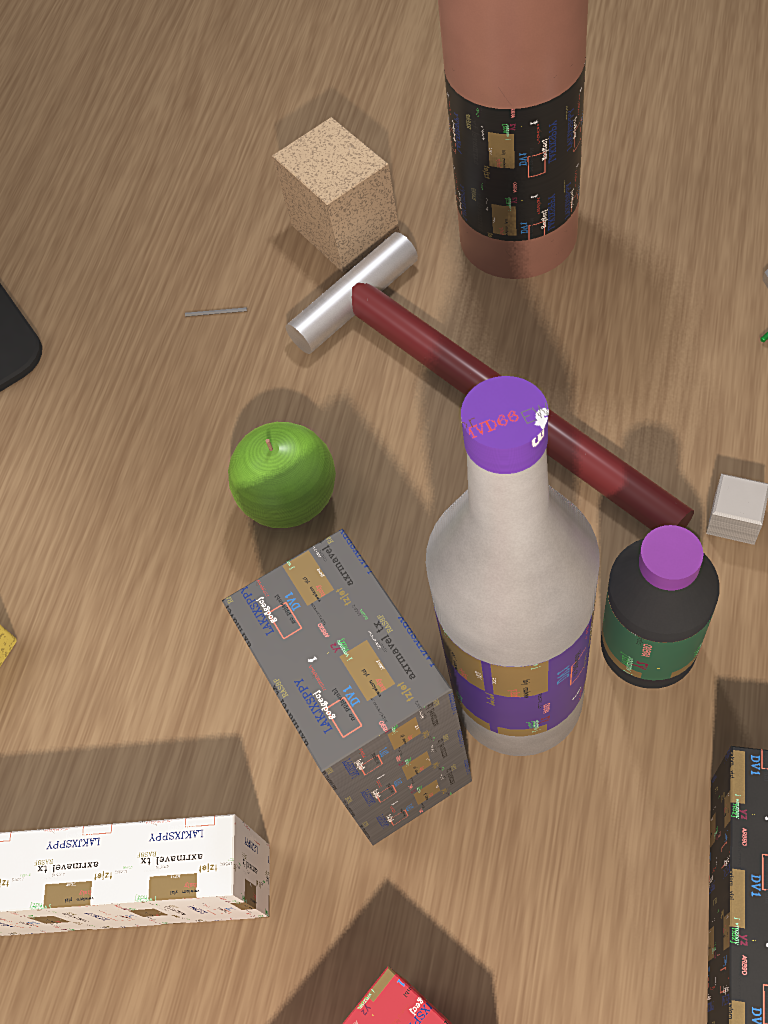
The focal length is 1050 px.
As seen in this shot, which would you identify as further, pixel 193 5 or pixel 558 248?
pixel 193 5

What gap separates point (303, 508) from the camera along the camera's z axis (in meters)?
0.659

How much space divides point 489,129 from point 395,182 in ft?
0.620

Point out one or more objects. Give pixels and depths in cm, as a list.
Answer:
- cube [738, 509]: 63.1 cm

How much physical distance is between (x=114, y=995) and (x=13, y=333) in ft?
1.564

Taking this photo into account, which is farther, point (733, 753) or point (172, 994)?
point (172, 994)

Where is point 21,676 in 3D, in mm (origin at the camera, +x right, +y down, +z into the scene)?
(-232, 105, 672)

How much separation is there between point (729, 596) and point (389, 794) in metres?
0.248

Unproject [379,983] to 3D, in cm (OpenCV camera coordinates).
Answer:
(-0.2, 21.9, 49.0)

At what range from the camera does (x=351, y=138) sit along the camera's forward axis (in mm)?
761

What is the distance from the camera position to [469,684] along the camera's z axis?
1.719 feet

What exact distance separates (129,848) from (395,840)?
0.150 m

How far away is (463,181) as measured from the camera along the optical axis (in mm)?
716

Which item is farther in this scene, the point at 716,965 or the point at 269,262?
the point at 269,262

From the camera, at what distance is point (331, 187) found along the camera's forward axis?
74.1 cm

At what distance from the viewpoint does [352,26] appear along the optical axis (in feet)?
3.056

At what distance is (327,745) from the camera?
0.457 metres

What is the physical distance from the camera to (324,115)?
0.882 meters
